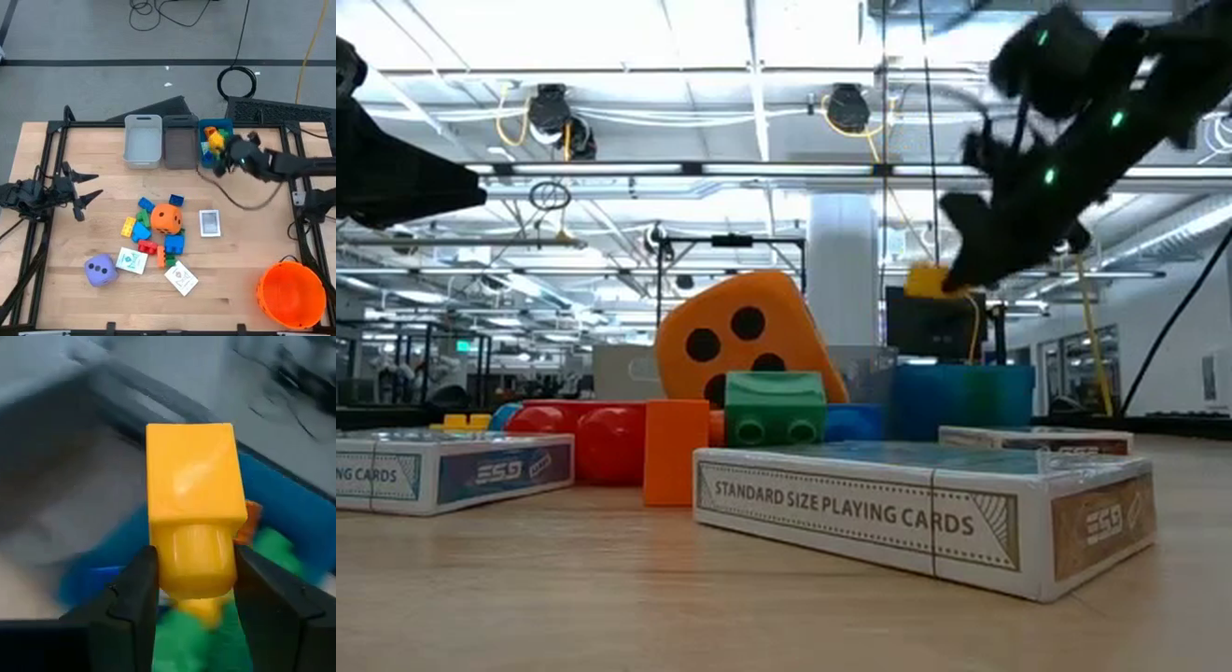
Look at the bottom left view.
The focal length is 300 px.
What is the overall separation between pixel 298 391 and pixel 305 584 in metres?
2.41

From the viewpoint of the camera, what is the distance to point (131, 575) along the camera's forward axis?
0.261 ft

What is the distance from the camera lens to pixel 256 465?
9.76 inches

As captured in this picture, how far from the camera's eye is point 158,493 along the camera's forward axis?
3.60 inches

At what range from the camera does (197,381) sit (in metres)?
2.06

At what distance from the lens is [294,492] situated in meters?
0.24

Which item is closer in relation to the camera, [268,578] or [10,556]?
[268,578]

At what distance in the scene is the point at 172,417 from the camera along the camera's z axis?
29.0cm

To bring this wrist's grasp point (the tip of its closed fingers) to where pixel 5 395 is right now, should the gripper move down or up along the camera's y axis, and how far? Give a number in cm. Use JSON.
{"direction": "up", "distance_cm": 10.4}

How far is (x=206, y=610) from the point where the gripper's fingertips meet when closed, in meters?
0.09

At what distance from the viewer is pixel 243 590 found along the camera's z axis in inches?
3.48

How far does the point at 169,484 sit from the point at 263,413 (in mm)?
2004

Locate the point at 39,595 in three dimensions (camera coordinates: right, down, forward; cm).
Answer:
(-9.6, 6.9, 22.5)

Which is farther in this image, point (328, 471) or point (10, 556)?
point (328, 471)

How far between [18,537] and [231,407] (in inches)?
73.24

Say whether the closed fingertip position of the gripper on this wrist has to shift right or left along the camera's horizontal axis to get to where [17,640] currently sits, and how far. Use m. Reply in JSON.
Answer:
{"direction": "left", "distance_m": 0.027}

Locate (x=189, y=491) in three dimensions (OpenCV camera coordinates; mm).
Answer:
(7, -4, 92)

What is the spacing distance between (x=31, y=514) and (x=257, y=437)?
1674mm

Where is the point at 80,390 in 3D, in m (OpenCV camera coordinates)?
(-0.084, -0.109, 0.291)

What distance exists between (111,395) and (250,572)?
27.6 centimetres

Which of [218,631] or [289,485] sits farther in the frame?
[289,485]

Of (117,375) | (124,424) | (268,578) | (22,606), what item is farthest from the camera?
(124,424)

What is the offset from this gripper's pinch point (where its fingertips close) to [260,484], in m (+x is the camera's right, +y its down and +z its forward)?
(0.067, -0.035, 0.140)

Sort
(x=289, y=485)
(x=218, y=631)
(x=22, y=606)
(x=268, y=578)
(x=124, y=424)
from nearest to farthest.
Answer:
(x=268, y=578), (x=218, y=631), (x=22, y=606), (x=289, y=485), (x=124, y=424)

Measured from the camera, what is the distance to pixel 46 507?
10.83 inches

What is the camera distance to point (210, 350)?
2373 mm

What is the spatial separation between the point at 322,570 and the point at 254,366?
2.44m
